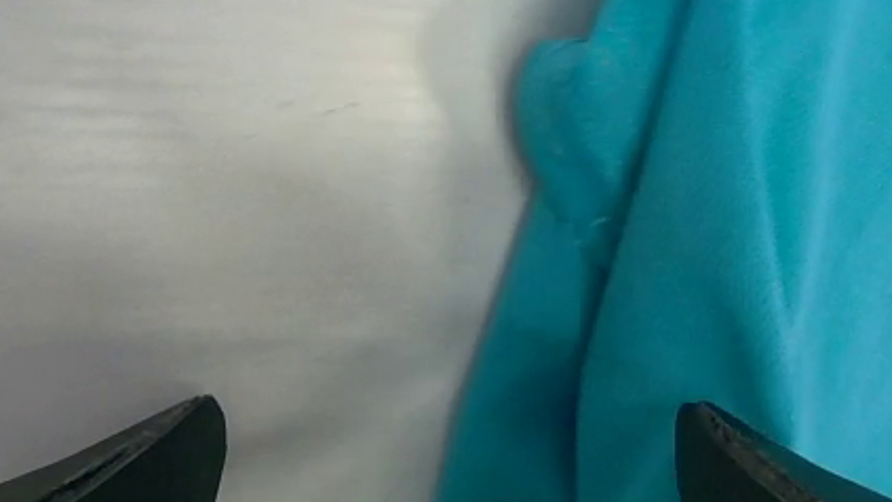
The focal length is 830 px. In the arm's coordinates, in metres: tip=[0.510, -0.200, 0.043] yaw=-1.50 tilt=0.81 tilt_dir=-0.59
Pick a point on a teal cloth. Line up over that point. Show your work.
Teal cloth: pixel (838, 171)
Going straight down, the gripper lands at: (385, 375)
Error right in the picture ≈ 0.088 m
Error up in the picture ≈ 0.040 m
Picture right, in the arm's axes = (cos(yaw), sin(yaw)) = (cos(-1.50), sin(-1.50)) = (0.071, -0.997)
Picture up, in the arm's axes = (-sin(yaw), cos(yaw)) = (0.997, 0.071)
Move = error right * picture right + error up * picture up = 0.088 * (0.071, -0.997) + 0.040 * (0.997, 0.071) = (0.046, -0.085) m
New position = tip + move = (0.510, -0.200) + (0.046, -0.085) = (0.556, -0.285) m
Distance to move = sqrt(0.046^2 + (-0.085)^2) = 0.097 m
Already lined up (within 0.02 m)? 0.097 >= 0.02, so no
